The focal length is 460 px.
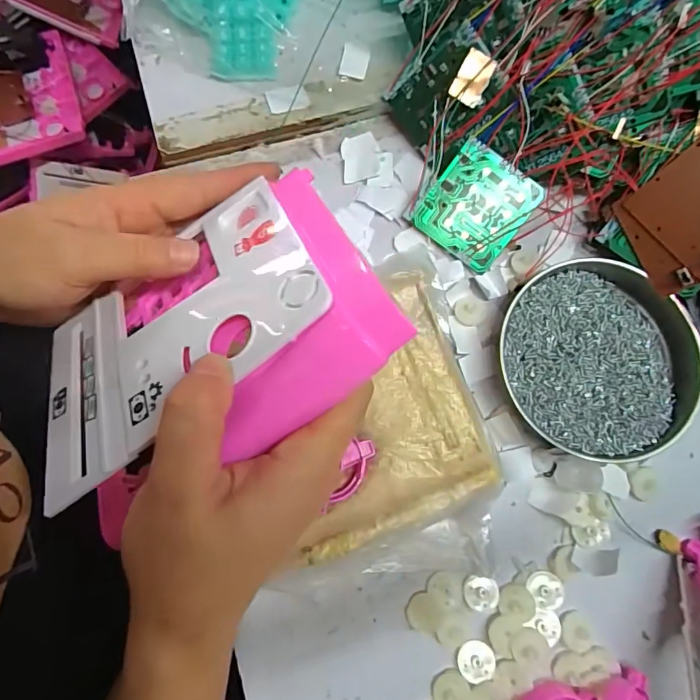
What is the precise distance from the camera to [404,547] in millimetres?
308

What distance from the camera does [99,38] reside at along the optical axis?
1.995ft

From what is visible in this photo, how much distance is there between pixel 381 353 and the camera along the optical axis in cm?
17.4

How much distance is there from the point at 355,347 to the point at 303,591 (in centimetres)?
20.5

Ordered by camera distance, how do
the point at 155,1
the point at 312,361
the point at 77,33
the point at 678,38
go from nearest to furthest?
the point at 312,361, the point at 678,38, the point at 155,1, the point at 77,33

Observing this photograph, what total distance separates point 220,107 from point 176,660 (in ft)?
1.149

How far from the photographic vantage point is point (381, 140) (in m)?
0.365

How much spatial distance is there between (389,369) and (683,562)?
0.766 feet

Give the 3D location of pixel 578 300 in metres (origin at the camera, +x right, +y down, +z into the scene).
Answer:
(0.161, -0.035, 0.328)

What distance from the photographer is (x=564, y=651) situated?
0.301m

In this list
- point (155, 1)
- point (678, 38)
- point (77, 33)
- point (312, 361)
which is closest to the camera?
point (312, 361)

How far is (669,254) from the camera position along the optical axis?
12.33 inches

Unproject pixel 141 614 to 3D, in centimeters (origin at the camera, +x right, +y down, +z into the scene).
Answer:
(-7.6, 9.7, 17.0)

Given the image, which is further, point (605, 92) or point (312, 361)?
point (605, 92)

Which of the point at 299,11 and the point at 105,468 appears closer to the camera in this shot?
the point at 105,468

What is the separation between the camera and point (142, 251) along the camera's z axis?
0.218m

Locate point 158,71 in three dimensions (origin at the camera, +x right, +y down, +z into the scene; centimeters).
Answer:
(-14.9, -21.6, 36.0)

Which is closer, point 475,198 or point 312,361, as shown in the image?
point 312,361

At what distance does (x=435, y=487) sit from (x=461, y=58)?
0.287 m

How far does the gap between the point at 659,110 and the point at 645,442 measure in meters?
0.214

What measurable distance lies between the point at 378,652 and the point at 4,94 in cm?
73.6

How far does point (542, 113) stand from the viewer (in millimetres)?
316

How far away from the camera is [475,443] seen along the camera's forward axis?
0.978ft
